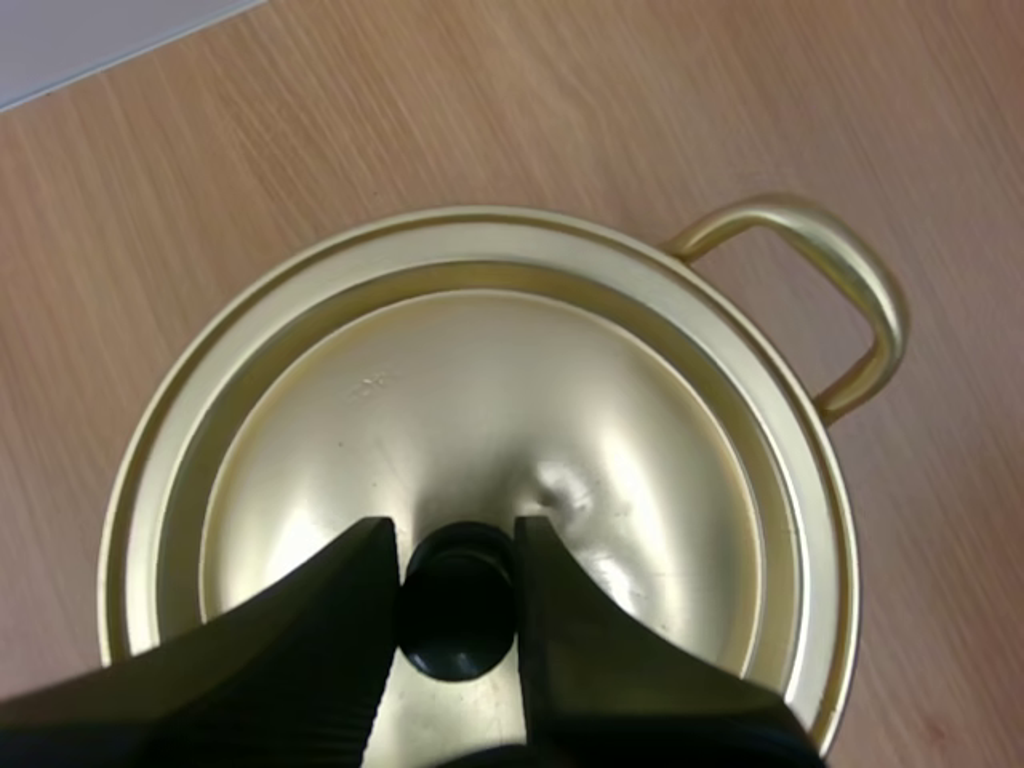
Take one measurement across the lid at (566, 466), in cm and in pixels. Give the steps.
Actual size ≈ 15.5 cm
Edges: (146, 414), (847, 501)
Apparent size = √((847 − 146)² + (501 − 414)²) = 706 px
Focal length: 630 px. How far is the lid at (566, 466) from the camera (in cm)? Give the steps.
Depth = focal length × actual size ÷ apparent size = 630 × 15.5 ÷ 706 = 13.8 cm
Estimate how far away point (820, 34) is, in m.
0.220
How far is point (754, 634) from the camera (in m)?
0.137
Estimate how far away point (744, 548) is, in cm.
13.8
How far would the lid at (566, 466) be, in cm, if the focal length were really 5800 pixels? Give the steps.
Depth = focal length × actual size ÷ apparent size = 5800 × 15.5 ÷ 706 = 127.3 cm
